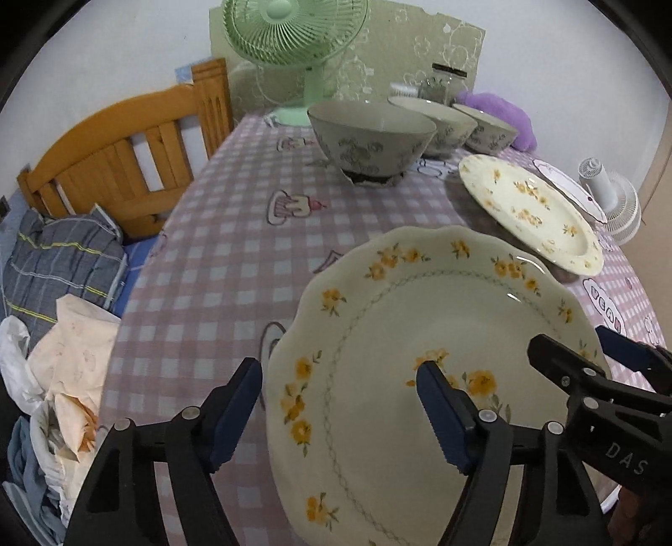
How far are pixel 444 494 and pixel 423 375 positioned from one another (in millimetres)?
66

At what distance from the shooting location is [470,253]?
0.516ft

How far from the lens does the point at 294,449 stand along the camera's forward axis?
8.5cm

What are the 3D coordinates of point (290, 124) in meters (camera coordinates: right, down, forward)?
(-0.081, -0.284, 0.359)

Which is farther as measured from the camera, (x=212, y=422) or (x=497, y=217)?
(x=497, y=217)

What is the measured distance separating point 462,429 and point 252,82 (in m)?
0.644

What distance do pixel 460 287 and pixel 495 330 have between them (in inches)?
1.47

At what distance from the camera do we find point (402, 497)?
0.090 m

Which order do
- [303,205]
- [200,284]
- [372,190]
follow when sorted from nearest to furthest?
[200,284] → [303,205] → [372,190]

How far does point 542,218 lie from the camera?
0.239 m

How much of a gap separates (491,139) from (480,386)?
0.378 metres

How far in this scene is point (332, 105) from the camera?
0.746ft

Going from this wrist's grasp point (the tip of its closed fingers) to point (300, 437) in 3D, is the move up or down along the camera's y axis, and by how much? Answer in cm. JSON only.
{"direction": "down", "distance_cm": 2.3}

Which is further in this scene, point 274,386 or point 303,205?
point 303,205

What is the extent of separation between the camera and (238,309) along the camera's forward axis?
0.511 ft

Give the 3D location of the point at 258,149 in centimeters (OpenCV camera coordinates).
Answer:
(-10.9, -19.5, 29.7)

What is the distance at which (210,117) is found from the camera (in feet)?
1.363

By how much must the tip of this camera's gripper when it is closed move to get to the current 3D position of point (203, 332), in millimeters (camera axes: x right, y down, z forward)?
(-84, -11, 14)

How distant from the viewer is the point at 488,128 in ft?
0.932

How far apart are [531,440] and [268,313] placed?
15.0 cm

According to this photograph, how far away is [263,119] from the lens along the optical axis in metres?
0.378

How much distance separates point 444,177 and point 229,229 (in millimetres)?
251

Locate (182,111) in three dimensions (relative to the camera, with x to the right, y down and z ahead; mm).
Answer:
(-350, -408, 387)

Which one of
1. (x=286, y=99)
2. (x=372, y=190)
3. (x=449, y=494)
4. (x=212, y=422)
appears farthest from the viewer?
(x=286, y=99)

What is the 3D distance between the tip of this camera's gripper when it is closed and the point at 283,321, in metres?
0.044

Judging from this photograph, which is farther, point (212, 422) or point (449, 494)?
point (449, 494)

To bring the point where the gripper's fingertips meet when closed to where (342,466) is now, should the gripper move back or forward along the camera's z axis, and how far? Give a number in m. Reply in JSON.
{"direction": "back", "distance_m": 0.035}
